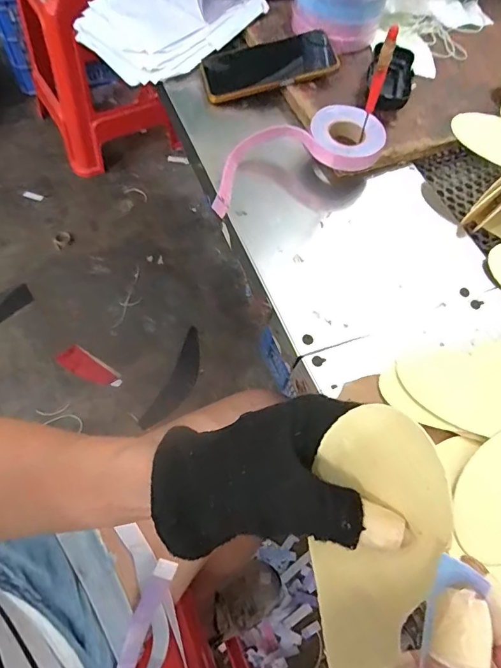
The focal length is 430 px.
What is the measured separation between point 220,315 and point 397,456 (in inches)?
40.89

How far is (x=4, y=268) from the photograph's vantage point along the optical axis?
1.218 metres

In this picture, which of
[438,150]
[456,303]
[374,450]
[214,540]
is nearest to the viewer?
[374,450]

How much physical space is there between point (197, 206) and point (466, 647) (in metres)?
1.365

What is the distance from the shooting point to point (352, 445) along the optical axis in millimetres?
192

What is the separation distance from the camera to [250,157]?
0.484 meters

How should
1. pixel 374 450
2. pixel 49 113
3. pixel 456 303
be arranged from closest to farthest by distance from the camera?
pixel 374 450 → pixel 456 303 → pixel 49 113

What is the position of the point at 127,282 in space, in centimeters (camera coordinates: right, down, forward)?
(-35.5, -15.0, 123.9)

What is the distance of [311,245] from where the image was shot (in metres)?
0.443

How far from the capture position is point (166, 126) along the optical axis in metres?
1.405

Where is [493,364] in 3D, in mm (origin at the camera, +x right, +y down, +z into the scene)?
(215, 27, 381)

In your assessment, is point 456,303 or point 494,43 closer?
point 456,303

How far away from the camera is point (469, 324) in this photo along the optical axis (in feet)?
1.334

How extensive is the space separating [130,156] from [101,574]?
1.332m

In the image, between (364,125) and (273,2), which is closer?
(364,125)

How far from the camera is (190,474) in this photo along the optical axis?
199 millimetres

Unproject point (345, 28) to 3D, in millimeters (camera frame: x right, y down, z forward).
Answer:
(123, -397, 559)

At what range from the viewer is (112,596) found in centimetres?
38.3

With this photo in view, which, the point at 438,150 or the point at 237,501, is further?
the point at 438,150

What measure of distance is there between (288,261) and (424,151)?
226mm

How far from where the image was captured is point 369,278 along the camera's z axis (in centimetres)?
43.0

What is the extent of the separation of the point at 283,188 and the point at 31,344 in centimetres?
91.4

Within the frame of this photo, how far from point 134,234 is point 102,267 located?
149 millimetres
